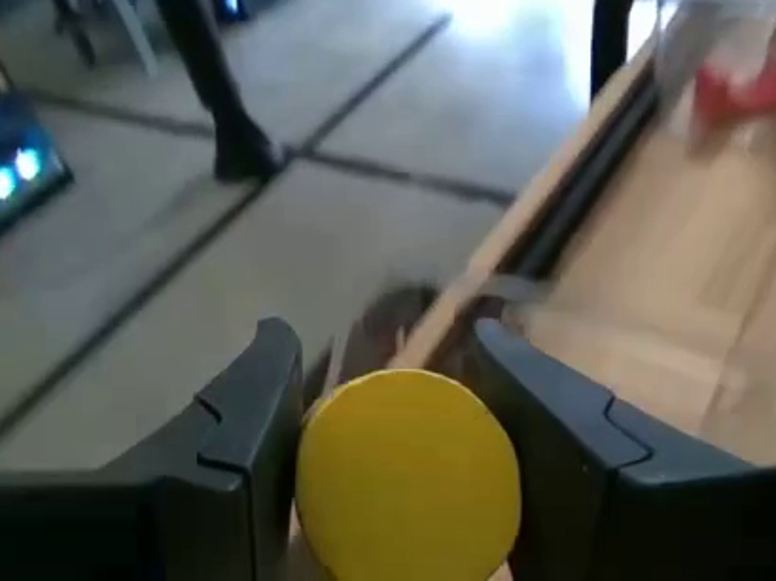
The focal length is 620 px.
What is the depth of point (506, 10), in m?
2.588
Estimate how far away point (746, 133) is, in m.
0.383
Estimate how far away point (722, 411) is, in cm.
26.1
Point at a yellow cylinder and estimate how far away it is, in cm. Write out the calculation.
Pixel: (405, 468)
Endpoints: (298, 475), (519, 475)
Span in the image = 519 - 298 = 221 px
Actual span ≈ 2.7 cm
Depth = focal length · actual span / span in the image = 620 · 2.7 / 221 = 7.6 cm
